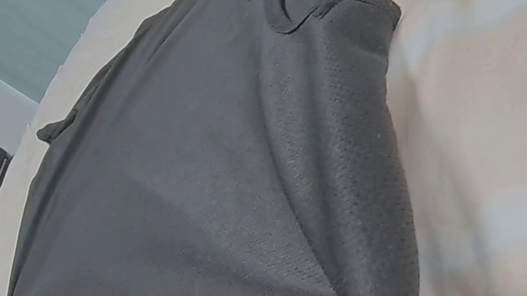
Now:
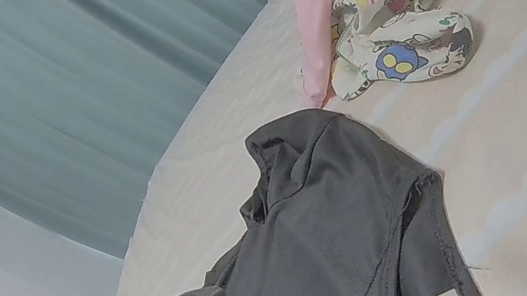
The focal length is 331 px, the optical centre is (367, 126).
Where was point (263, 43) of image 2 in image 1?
out of view
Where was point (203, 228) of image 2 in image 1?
[141, 15]
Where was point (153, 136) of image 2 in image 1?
out of view
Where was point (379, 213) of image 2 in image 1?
out of view
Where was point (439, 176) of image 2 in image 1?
out of view
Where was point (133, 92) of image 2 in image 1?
out of view
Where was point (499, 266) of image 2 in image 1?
out of view
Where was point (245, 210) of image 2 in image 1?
out of view
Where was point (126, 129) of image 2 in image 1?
out of view
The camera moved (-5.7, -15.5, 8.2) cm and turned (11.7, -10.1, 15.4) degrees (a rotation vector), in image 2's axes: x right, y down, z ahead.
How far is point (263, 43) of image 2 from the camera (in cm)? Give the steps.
In image 1: out of view, so can't triangulate
Depth by eye ≈ 80.7 cm
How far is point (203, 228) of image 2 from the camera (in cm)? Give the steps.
In image 1: (141, 15)
Lens distortion: too large to triangulate
Depth by eye ≈ 50.7 cm
